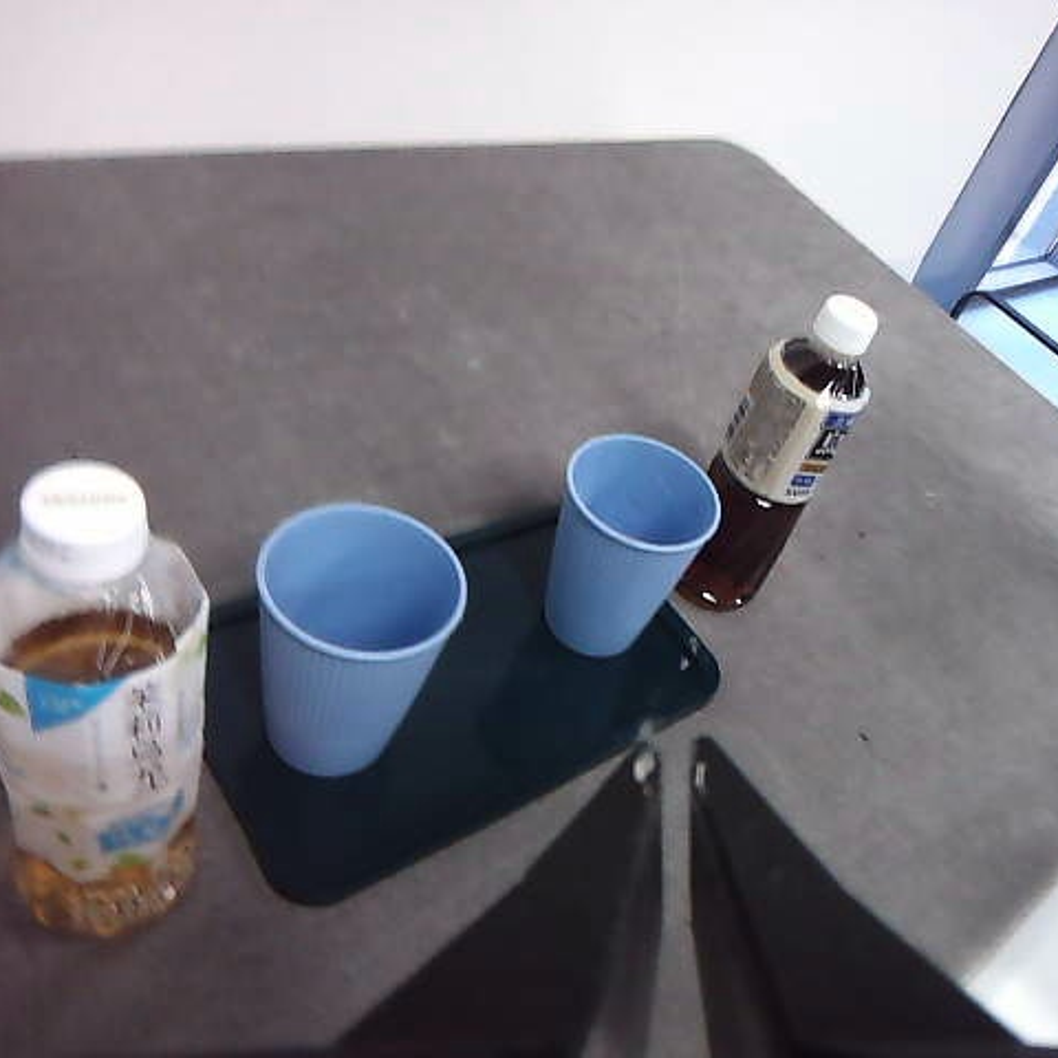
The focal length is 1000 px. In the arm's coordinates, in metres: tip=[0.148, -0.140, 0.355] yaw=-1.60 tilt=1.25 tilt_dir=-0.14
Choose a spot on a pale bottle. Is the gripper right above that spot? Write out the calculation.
Pale bottle: pixel (91, 684)
Spot straight below the gripper: below the picture
Error right in the picture ≈ -0.130 m
Error up in the picture ≈ 0.125 m
Picture right, in the arm's axes = (cos(yaw), sin(yaw)) = (cos(-1.60), sin(-1.60)) = (-0.029, -1.000)
Picture up, in the arm's axes = (-sin(yaw), cos(yaw)) = (1.000, -0.029)
Move = error right · picture right + error up · picture up = -0.130 · (-0.029, -1.000) + 0.125 · (1.000, -0.029) = (0.129, 0.126) m
Goal = tip + move = (0.148, -0.140) + (0.129, 0.126) = (0.277, -0.014) m
Length of the move = √(0.129² + 0.126²) = 0.180 m
Lined up (within 0.02 m)? 0.180 ≥ 0.02, so no
